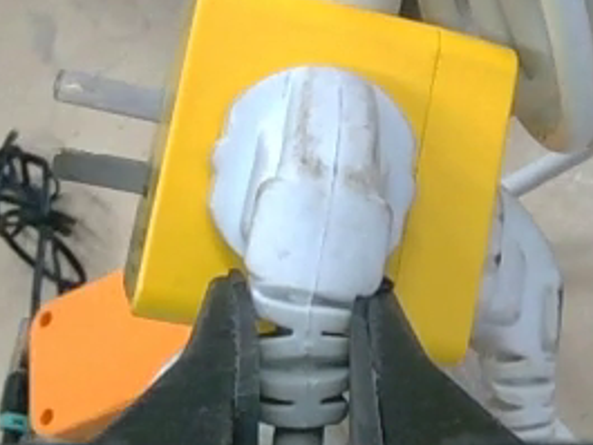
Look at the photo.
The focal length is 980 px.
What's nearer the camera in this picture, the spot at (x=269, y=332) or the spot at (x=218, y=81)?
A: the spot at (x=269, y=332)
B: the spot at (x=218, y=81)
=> A
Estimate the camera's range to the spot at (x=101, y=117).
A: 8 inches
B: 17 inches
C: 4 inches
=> B
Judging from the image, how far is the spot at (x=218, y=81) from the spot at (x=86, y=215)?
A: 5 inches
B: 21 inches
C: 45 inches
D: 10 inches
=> D
